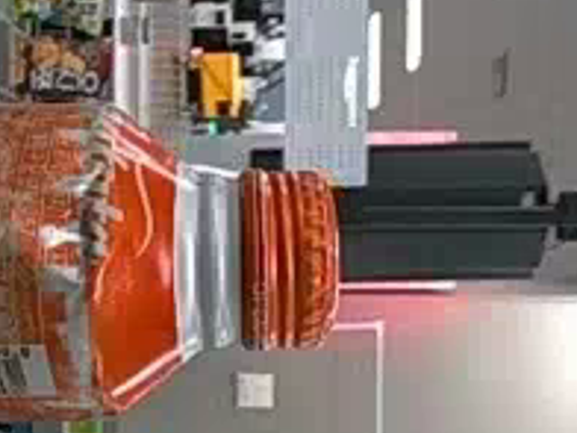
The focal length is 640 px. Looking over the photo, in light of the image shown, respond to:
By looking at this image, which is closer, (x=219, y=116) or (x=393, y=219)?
(x=393, y=219)

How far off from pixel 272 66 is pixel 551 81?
566.9 centimetres

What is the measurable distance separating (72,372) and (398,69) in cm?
662.6

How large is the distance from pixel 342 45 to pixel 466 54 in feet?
11.992

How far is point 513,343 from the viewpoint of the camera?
2.292m

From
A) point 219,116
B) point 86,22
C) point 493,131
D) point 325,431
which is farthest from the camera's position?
point 219,116

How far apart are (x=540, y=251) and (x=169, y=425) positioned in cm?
140.6

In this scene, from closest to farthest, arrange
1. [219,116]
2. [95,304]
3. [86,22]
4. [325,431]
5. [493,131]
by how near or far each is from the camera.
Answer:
[95,304]
[86,22]
[325,431]
[493,131]
[219,116]

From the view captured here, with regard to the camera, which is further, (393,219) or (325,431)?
(325,431)

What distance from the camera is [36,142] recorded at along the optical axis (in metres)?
0.124

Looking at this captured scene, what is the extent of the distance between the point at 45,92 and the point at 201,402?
127.3cm

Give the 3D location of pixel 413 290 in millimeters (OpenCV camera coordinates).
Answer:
(439, 266, 2306)

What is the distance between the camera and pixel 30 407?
4.84 inches

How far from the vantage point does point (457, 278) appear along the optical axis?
1.632m

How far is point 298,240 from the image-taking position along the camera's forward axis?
0.452 ft

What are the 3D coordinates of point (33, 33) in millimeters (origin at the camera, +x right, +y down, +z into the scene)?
(-582, -415, 1437)

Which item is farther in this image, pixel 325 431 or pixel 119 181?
pixel 325 431

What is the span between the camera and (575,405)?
7.533ft

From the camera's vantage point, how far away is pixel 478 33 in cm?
472.5

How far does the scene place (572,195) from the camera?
1.509m

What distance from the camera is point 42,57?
4.707 feet

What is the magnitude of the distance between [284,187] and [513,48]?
169.85 inches

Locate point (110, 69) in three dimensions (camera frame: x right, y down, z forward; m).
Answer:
(-0.420, -0.344, 1.493)
